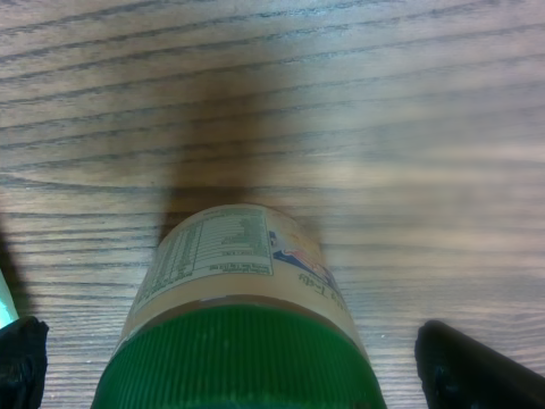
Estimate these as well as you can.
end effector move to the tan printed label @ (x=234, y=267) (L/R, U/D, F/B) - 0.001m to the left / 0.021m up / 0.001m forward
